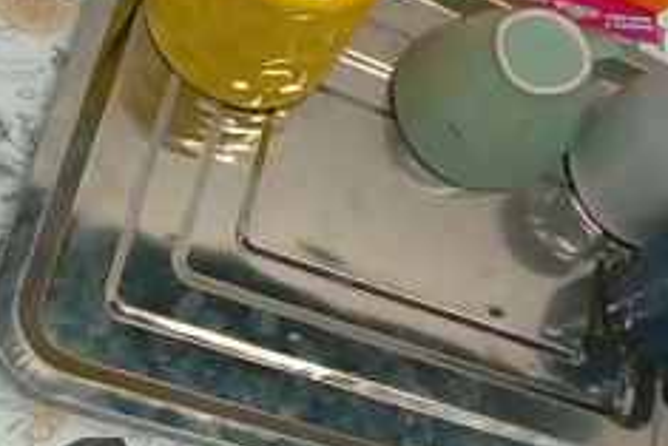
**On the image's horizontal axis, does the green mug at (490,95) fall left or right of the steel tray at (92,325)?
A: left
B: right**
B

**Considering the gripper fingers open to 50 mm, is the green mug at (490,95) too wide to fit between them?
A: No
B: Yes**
B

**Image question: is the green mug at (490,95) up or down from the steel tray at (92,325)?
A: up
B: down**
A

